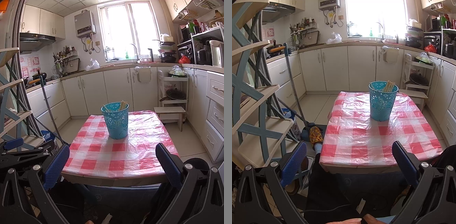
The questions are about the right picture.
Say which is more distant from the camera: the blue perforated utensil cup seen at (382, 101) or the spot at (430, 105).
The spot at (430, 105).
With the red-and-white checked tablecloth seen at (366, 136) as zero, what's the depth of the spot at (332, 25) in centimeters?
Approx. 99.9 cm.
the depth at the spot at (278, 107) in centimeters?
Approx. 53.6 cm.
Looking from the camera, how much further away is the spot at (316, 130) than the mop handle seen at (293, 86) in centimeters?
Approx. 23.6 cm.
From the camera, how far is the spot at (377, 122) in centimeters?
Approx. 47.9 cm.
